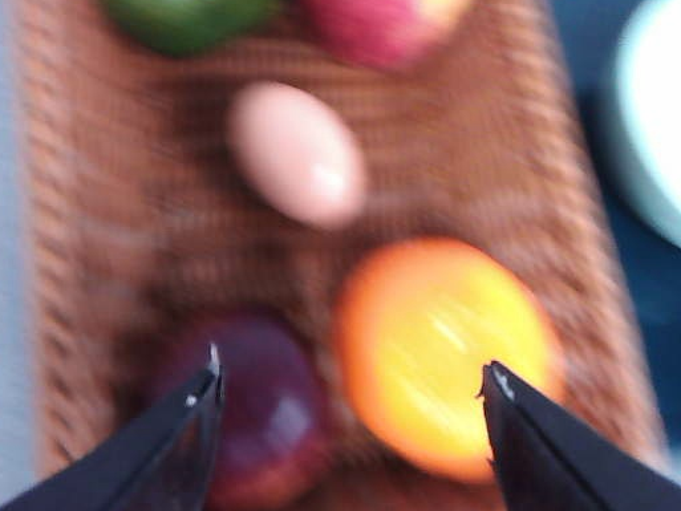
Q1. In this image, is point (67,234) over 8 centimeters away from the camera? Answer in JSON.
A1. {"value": true}

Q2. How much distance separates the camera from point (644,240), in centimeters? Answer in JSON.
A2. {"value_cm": 30.6}

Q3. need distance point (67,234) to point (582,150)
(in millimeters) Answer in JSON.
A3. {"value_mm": 248}

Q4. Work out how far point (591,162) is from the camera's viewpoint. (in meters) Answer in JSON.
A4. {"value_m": 0.311}

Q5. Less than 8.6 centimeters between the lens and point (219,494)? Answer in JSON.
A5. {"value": false}

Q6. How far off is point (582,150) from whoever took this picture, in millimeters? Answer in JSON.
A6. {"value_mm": 312}

